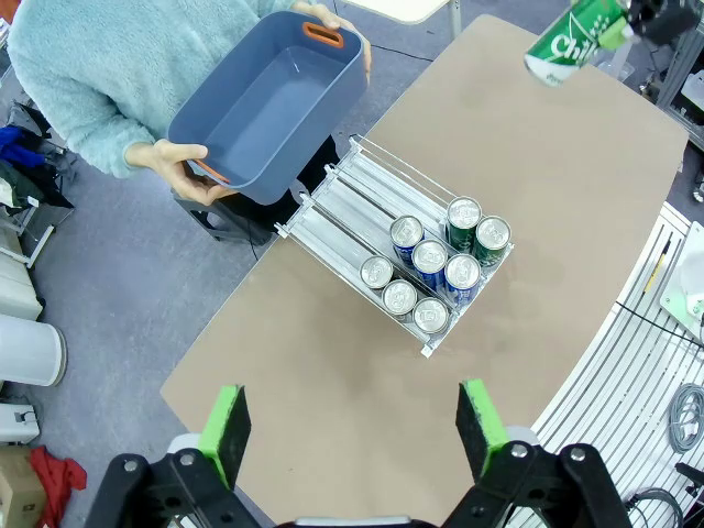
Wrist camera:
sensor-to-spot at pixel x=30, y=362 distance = 62.1 inches.
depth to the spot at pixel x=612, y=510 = 2.6 inches.
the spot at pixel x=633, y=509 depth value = 22.8 inches.
